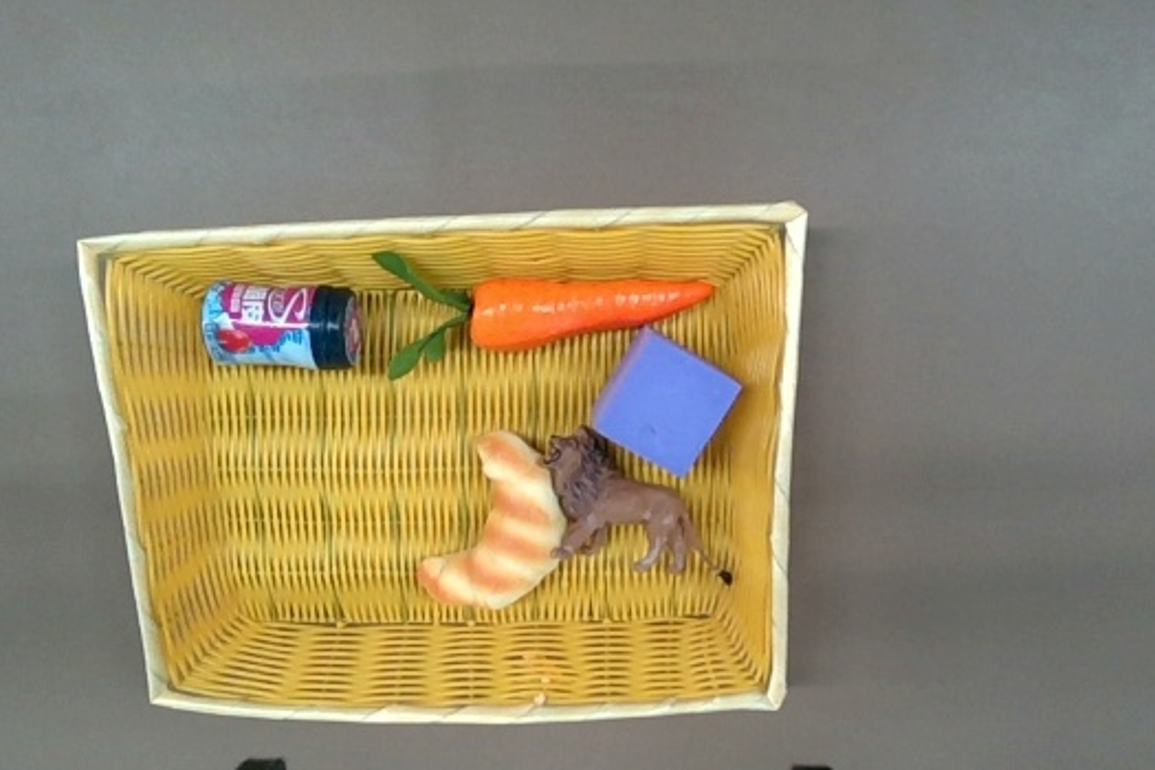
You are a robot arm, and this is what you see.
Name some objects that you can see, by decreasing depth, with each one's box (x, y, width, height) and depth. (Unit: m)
1. yellow wicker basket: [79, 202, 726, 520]; 0.550 m
2. toy croissant: [416, 431, 152, 178]; 0.514 m
3. brown lion figurine: [543, 427, 187, 156]; 0.512 m
4. orange carrot: [471, 279, 244, 73]; 0.482 m
5. small cylindrical container: [202, 282, 161, 88]; 0.469 m
6. purple block: [592, 328, 149, 149]; 0.469 m

